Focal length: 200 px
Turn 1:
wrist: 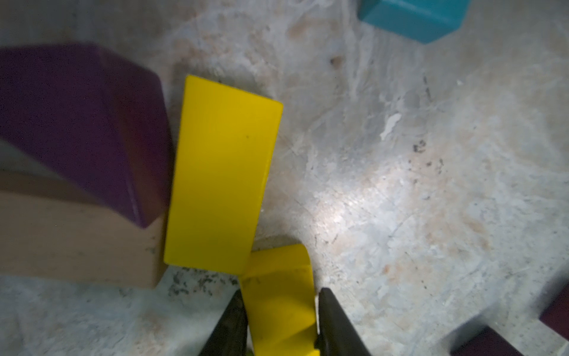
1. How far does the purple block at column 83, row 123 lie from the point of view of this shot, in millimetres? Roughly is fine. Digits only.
45
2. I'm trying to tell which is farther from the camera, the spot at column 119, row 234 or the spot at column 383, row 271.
spot at column 383, row 271
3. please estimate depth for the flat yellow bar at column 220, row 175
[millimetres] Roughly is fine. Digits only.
65
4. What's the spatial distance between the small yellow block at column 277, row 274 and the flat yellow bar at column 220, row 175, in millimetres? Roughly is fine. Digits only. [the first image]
42
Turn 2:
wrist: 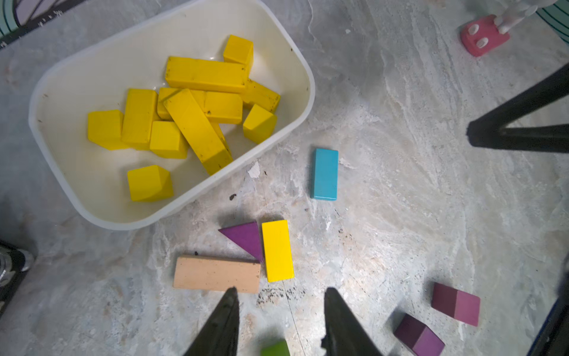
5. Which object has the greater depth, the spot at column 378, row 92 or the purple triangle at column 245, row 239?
spot at column 378, row 92
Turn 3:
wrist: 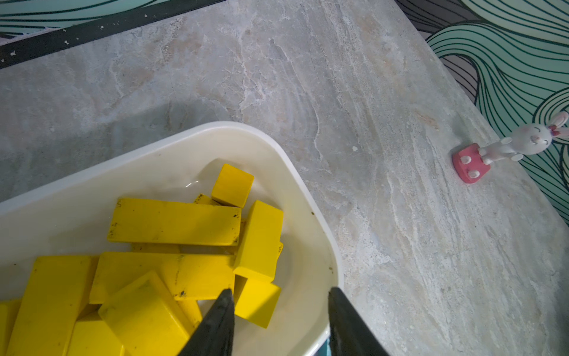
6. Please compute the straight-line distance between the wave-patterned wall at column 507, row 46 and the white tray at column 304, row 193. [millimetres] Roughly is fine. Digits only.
537
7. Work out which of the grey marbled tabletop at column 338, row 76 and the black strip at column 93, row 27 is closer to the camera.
black strip
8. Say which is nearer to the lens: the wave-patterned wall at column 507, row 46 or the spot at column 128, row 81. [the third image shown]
spot at column 128, row 81
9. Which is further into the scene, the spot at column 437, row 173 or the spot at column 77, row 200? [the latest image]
spot at column 437, row 173
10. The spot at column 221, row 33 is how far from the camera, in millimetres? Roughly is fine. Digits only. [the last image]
249
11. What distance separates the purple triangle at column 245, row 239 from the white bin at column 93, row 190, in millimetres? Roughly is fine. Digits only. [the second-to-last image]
147
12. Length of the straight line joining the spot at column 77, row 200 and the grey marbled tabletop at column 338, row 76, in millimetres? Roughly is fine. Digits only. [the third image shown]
314
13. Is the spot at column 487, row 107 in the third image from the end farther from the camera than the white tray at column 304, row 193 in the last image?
no
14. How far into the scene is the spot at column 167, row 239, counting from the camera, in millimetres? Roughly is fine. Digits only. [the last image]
151
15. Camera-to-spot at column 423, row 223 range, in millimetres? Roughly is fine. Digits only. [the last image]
278
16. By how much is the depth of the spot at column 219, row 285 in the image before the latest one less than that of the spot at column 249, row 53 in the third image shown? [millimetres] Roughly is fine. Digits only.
41
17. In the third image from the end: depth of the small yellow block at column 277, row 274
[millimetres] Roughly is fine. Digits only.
78
